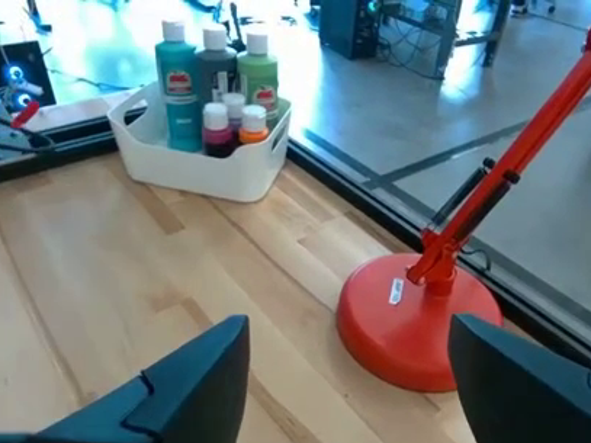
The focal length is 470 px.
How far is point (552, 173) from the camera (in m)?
2.364
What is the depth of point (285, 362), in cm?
39.4
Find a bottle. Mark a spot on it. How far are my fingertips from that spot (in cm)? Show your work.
Where the fingertips would meet: pixel (361, 337), depth ≈ 10.9 cm
Bottle: pixel (217, 58), depth ≈ 53.7 cm
Ahead = object depth − fingertip depth = 53.7 − 10.9 = 42.8 cm
Right of the fingertips ≈ -12.3 cm
Down from the fingertips ≈ -24.4 cm
Total distance = √(ahead² + right² + down²) = √(42.8² + (-12.3)² + (-24.4)²) = 50.8 cm
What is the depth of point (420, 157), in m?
2.416
